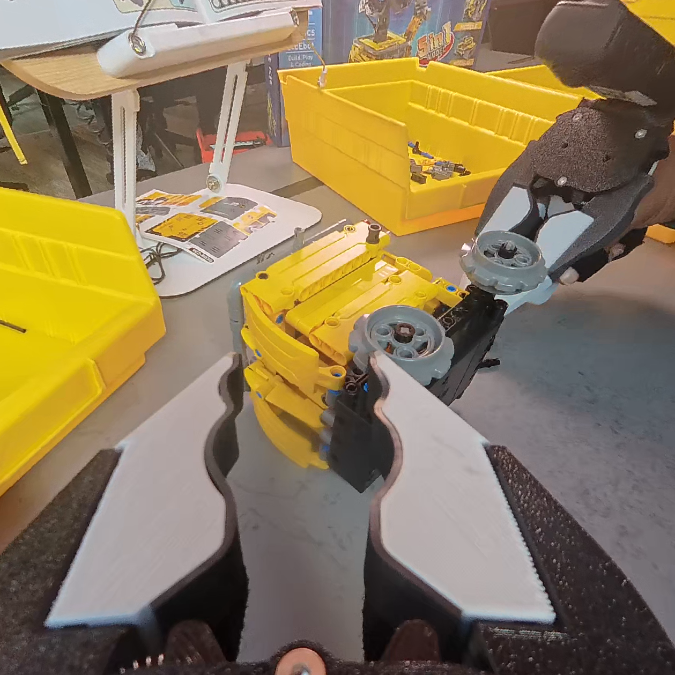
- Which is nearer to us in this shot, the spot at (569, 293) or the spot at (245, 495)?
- The spot at (245, 495).
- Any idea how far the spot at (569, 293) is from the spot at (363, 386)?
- 11.5 inches.
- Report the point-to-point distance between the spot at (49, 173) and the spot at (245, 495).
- 120.5 inches.
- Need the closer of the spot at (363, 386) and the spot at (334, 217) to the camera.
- The spot at (363, 386).
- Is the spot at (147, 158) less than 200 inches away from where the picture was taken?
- Yes.
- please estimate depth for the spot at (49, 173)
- 102.2 inches.
